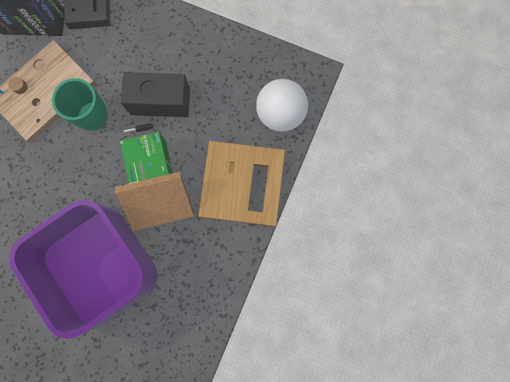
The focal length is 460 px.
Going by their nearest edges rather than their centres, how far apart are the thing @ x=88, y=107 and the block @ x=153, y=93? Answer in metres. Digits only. 0.03
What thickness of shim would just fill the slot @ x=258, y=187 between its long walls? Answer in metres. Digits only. 0.02
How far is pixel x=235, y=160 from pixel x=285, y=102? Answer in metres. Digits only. 0.11
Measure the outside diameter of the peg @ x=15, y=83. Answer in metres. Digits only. 0.02
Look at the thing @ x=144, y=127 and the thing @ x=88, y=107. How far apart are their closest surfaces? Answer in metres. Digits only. 0.03
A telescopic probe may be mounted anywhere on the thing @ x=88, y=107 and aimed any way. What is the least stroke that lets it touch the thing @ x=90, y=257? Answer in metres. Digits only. 0.11
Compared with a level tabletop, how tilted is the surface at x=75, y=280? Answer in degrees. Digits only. 0
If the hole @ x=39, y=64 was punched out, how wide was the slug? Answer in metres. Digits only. 0.02
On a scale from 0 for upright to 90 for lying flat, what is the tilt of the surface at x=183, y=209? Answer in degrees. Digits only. 42
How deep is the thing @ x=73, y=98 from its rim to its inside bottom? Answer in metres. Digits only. 0.07
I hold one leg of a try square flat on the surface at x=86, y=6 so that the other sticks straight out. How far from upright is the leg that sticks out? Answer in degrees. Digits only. 0
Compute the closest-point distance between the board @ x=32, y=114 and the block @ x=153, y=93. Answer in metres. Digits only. 0.05
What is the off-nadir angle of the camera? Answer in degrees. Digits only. 9
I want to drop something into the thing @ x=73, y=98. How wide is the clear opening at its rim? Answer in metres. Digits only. 0.05
